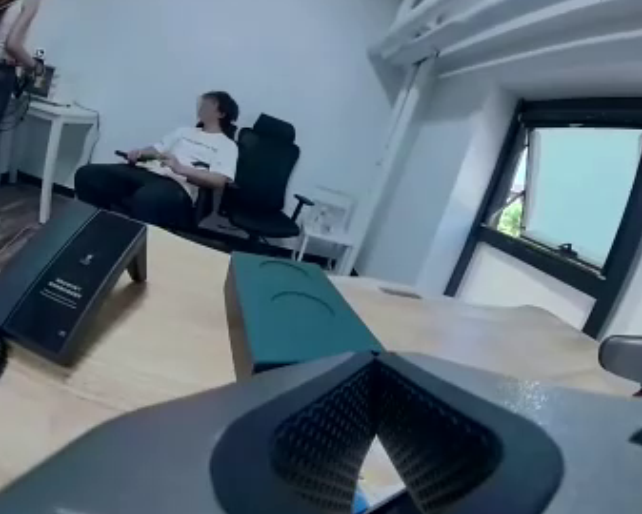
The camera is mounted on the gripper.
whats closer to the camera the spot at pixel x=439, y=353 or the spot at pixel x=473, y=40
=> The spot at pixel x=439, y=353
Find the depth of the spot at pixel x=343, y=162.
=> 2.46 m
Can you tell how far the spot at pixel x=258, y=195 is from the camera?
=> 2.23 m
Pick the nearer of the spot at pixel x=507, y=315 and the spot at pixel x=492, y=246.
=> The spot at pixel x=507, y=315
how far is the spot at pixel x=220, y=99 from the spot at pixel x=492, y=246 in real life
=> 2.02 m
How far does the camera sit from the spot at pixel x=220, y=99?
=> 1.75 m
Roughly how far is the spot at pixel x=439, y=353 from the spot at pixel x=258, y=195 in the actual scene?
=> 2.00 m
